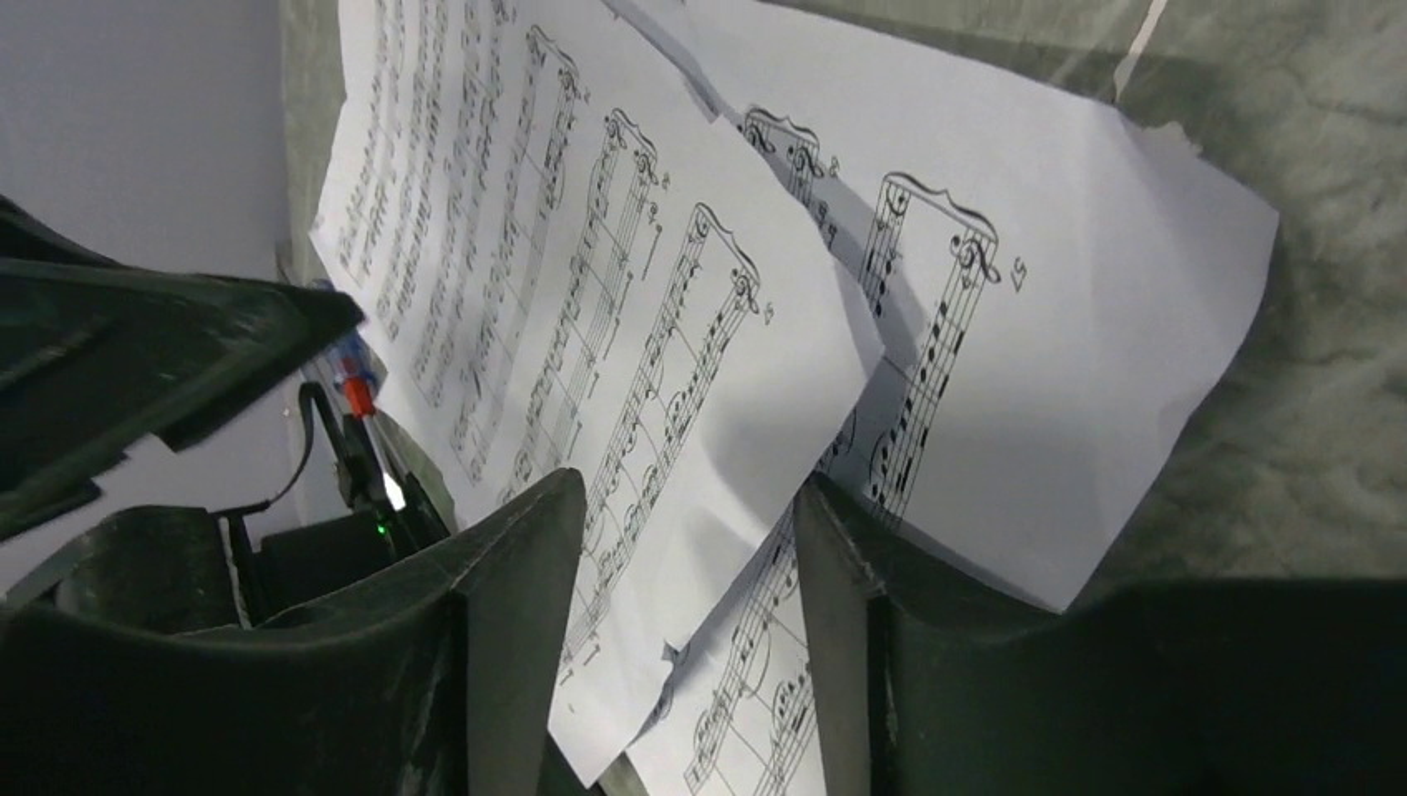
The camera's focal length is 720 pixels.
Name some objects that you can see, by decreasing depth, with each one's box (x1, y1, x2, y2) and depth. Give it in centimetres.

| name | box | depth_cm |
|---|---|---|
| white sheet music paper | [312, 0, 881, 781] | 22.1 |
| white sheet music paper | [611, 0, 1278, 796] | 10.7 |

